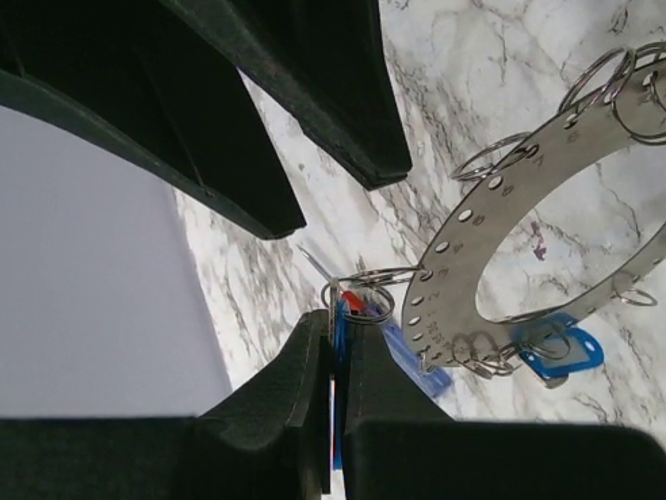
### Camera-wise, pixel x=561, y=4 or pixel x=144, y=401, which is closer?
pixel x=561, y=4

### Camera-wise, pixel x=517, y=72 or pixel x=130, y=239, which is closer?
pixel x=517, y=72

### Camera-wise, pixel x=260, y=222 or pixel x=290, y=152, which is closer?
pixel x=260, y=222

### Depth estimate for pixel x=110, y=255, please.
67.9 centimetres

